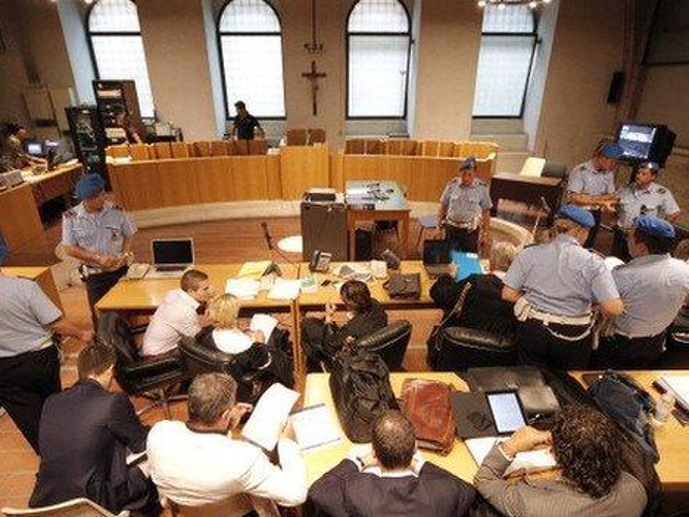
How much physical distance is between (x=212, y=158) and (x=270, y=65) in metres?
4.31

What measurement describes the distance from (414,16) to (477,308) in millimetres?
8897

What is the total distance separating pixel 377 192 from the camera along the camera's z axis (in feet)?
20.2

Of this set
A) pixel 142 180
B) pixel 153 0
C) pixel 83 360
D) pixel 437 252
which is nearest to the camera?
pixel 83 360

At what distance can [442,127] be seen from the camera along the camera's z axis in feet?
32.3

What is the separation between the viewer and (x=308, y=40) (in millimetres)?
9778

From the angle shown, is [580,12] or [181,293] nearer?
[181,293]

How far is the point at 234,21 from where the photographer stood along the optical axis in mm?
10311

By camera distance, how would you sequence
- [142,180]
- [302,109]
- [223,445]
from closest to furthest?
[223,445], [142,180], [302,109]

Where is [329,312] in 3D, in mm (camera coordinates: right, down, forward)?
(-119, 428, 3406)

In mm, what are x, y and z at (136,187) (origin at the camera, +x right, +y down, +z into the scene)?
(-3490, -1186, 7320)

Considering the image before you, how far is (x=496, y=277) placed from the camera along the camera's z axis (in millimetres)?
3152

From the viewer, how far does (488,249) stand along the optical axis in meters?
5.88

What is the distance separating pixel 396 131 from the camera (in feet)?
36.1

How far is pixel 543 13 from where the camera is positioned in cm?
990

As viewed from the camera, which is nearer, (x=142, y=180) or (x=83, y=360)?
(x=83, y=360)

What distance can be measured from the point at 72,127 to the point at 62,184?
172 centimetres

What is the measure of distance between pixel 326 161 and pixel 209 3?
519cm

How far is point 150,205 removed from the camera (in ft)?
24.6

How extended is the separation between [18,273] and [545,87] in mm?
10342

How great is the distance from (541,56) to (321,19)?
514 cm

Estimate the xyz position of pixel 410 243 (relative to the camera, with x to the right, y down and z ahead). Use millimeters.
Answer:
(1026, -230, 6748)
